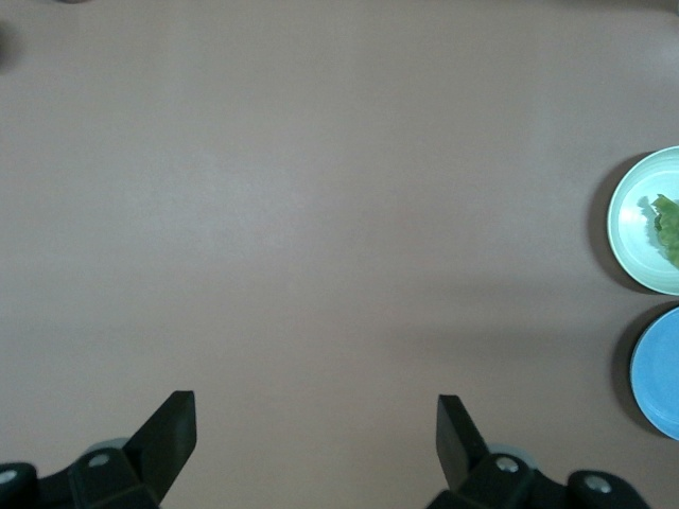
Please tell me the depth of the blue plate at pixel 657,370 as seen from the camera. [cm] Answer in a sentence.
Along the camera's viewing axis, the blue plate at pixel 657,370 is 56 cm out.
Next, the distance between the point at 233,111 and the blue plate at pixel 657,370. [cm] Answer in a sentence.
The actual distance between the point at 233,111 and the blue plate at pixel 657,370 is close to 68 cm.
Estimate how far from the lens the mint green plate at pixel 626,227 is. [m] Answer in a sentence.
Seen from the camera, the mint green plate at pixel 626,227 lies at a depth of 0.55 m.
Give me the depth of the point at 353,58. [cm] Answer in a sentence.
Looking through the camera, the point at 353,58 is about 56 cm away.
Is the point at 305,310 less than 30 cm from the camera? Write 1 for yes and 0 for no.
0
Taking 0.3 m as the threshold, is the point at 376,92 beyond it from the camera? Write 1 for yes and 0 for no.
1
